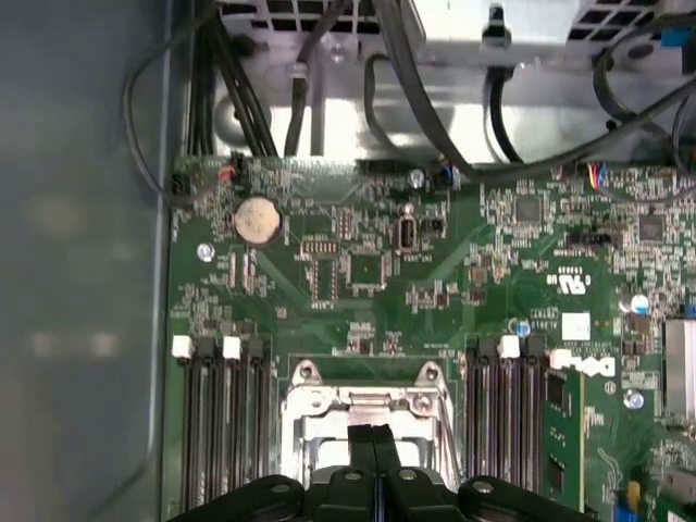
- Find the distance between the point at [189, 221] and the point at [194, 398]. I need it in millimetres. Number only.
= 78
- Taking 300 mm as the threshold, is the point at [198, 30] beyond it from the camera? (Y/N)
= N
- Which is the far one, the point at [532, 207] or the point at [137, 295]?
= point at [532, 207]
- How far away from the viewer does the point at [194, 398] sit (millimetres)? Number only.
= 186
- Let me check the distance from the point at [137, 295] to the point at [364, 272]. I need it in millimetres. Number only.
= 95
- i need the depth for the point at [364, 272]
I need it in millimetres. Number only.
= 195
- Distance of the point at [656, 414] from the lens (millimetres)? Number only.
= 194
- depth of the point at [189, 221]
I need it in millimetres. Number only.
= 195
